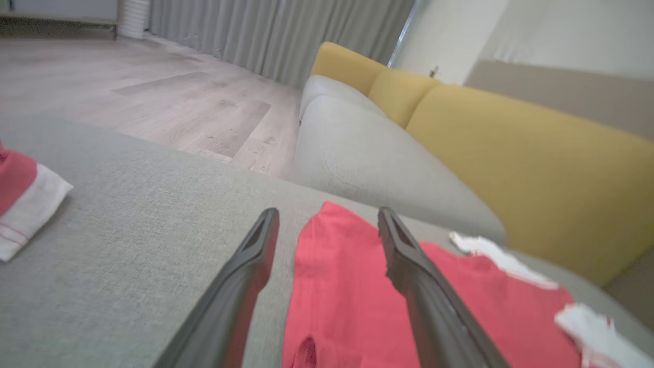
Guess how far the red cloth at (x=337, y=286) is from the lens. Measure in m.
Close to 0.189 metres.

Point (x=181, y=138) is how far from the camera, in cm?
Point (x=181, y=138) sits about 110.1 centimetres away.

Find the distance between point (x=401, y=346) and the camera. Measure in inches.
7.0 inches from the camera.

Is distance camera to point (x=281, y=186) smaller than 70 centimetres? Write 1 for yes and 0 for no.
1

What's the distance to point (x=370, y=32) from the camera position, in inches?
122.5 inches or so.

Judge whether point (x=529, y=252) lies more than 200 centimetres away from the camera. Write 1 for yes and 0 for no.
0

